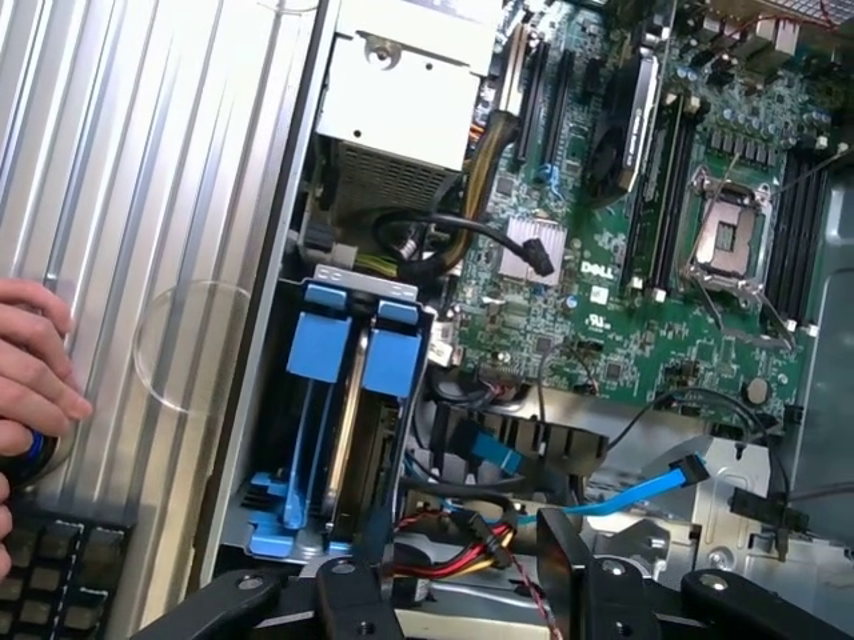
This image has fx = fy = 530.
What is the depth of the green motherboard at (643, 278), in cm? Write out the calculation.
Physical size ≈ 26.1 cm
Endpoints: (613, 399), (697, 70)
Size in the image = √((697 − 613)² + (399 − 70)²) = 340 px
Depth = focal length × physical size ÷ size in the image = 530 × 26.1 ÷ 340 = 40.7 cm
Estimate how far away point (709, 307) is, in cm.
37.9
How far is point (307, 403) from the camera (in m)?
0.24
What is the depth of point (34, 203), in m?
0.35
